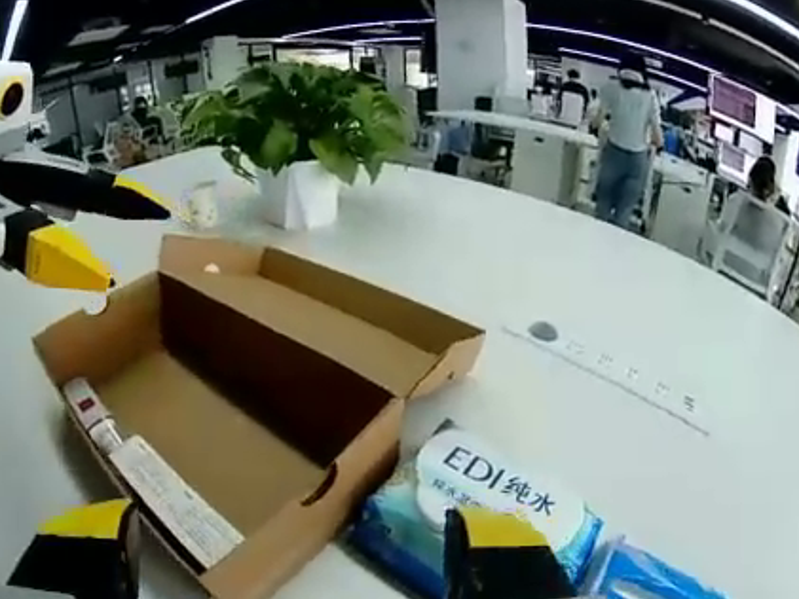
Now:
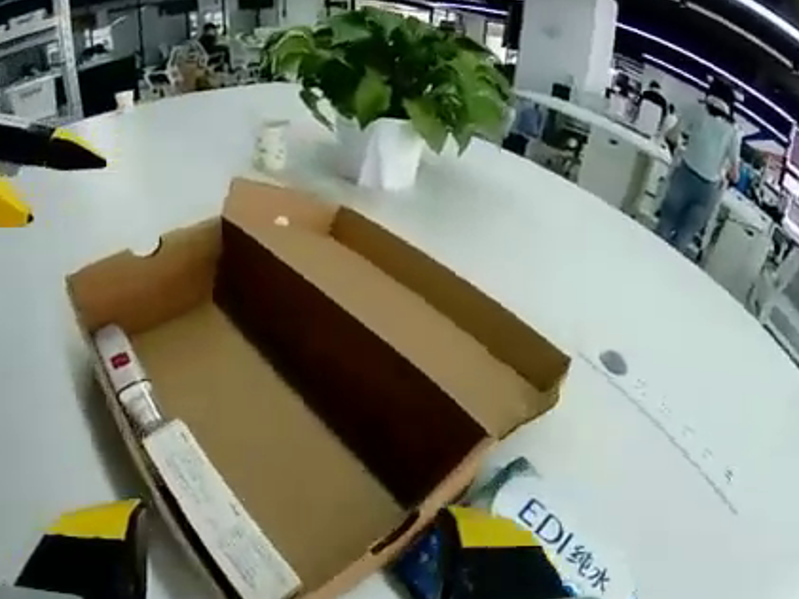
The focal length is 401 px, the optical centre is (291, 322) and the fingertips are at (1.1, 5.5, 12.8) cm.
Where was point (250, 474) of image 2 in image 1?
[201, 467]
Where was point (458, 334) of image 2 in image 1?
[377, 333]
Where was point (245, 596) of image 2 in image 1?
[198, 556]
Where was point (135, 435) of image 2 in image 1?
[105, 457]
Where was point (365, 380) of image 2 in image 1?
[289, 379]
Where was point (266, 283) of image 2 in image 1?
[204, 322]
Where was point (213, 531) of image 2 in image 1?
[172, 514]
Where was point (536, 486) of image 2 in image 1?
[461, 437]
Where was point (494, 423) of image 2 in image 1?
[400, 387]
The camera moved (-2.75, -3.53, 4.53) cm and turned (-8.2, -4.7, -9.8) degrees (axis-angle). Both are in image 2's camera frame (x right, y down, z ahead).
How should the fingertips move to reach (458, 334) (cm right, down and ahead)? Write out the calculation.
Match in image 1: (377, 333)
Lens distortion: too large to triangulate
Estimated depth ≈ 33.4 cm
Right of the camera ≈ 14.8 cm
Down from the camera ≈ 1.0 cm
Offset = (right, down, depth) - fingertips = (14.8, 1.0, 33.4) - (1.1, 5.5, 12.8) = (13.7, -4.5, 20.6) cm
Would the fingertips close on that exact spot? no
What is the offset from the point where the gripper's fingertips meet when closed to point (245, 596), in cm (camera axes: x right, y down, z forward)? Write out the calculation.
Match in image 1: (198, 556)
Lens distortion: too large to triangulate
Estimated depth ≈ 15.0 cm
Right of the camera ≈ -2.1 cm
Down from the camera ≈ 12.4 cm
Offset = (right, down, depth) - fingertips = (-2.1, 12.4, 15.0) - (1.1, 5.5, 12.8) = (-3.2, 6.9, 2.2) cm
Would the fingertips close on that exact spot? no
